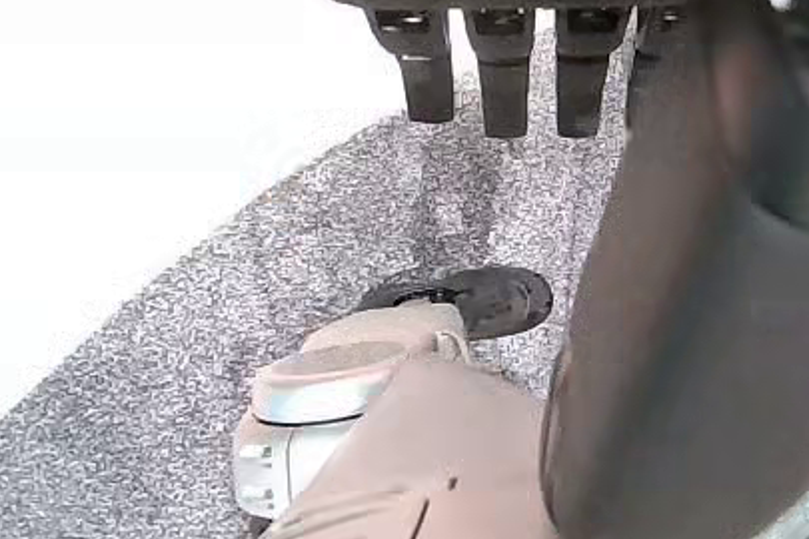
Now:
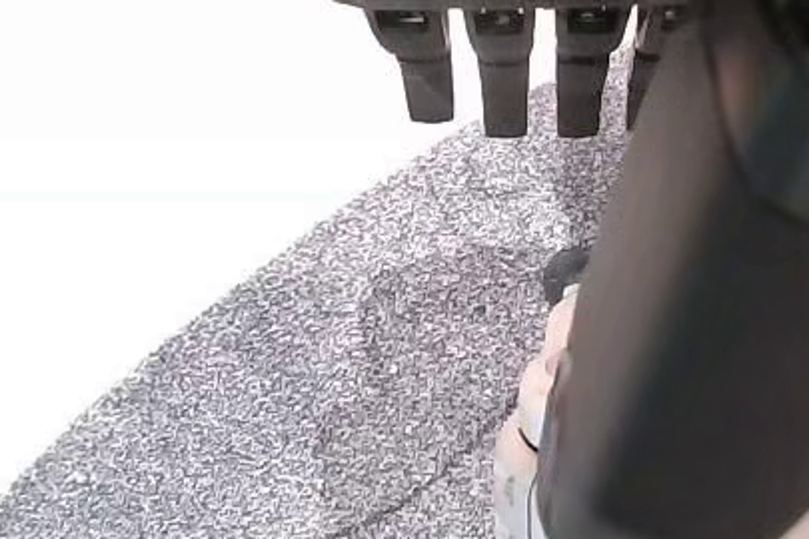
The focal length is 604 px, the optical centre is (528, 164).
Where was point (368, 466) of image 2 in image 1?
[206, 520]
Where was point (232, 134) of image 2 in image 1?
[17, 228]
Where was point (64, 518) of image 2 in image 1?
out of view
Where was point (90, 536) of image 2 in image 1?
out of view
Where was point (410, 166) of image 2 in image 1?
[214, 235]
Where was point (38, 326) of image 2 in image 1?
out of view
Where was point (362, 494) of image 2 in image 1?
out of view
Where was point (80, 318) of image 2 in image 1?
out of view
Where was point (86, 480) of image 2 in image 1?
out of view
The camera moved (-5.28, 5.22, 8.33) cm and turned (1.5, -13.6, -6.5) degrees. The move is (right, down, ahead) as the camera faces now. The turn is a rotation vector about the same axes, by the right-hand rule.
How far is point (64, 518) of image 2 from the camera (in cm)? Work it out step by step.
In image 1: out of view, so can't triangulate
Depth ≈ 48.8 cm
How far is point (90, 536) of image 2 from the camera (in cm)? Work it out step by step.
In image 1: out of view, so can't triangulate
Depth ≈ 48.5 cm
